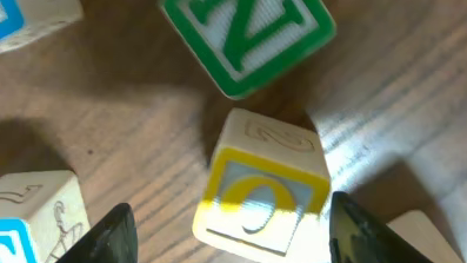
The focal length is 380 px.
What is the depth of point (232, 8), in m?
0.084
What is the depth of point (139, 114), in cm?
12.9
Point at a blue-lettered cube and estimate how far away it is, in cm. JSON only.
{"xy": [20, 224], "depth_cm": 11.0}
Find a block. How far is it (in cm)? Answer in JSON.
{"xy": [245, 11], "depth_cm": 8.4}
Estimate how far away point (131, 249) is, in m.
0.093
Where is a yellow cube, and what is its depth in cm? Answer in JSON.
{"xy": [268, 183], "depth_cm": 9.6}
